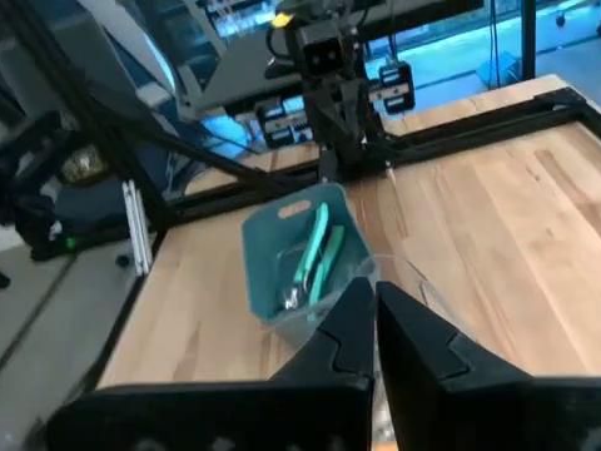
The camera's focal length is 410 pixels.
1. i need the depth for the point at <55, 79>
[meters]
The camera is 0.600m from the point at <55, 79>.
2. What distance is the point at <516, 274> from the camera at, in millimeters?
It's 431mm away.
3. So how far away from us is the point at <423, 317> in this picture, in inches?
Maybe 3.1in.
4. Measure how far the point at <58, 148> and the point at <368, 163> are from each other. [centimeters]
approx 61.5cm
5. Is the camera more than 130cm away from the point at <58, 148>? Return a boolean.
false
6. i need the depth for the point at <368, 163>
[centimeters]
That's 67.0cm.
